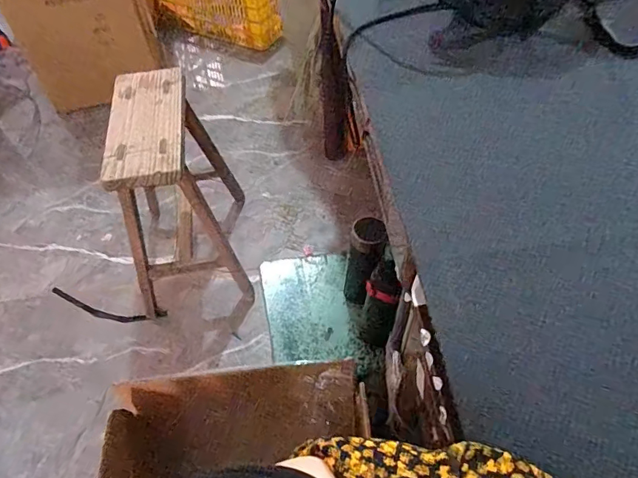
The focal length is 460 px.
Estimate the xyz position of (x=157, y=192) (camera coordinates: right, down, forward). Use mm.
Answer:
(-533, -152, 1481)

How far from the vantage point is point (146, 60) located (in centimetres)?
186.5

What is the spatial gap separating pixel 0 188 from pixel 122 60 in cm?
70.2

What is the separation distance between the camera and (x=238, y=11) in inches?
84.44

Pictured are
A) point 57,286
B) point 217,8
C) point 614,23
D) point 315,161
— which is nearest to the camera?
point 614,23

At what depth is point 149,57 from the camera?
6.077 feet

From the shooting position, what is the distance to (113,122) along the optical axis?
99.5 cm

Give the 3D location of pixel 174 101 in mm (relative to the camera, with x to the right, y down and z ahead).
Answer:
(-332, -315, 1035)

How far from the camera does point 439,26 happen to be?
2.028 feet

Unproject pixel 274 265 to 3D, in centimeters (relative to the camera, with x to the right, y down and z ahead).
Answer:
(-10.0, 6.0, 101.6)

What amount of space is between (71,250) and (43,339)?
307mm

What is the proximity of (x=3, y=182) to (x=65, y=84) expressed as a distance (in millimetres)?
534

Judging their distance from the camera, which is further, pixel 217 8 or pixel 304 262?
pixel 217 8

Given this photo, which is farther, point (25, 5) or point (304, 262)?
point (25, 5)

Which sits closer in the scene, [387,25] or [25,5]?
[387,25]

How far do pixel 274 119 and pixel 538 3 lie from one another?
127.8cm

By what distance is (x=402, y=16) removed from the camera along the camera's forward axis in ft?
2.066

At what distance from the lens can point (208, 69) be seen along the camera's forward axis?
239.8 cm

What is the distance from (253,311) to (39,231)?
2.684 ft

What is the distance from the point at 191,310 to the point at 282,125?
0.821 metres

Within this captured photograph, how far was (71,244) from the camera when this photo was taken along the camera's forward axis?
146.0 cm

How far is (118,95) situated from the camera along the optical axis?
1055mm

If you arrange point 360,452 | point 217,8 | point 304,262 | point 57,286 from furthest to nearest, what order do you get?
point 217,8
point 57,286
point 304,262
point 360,452
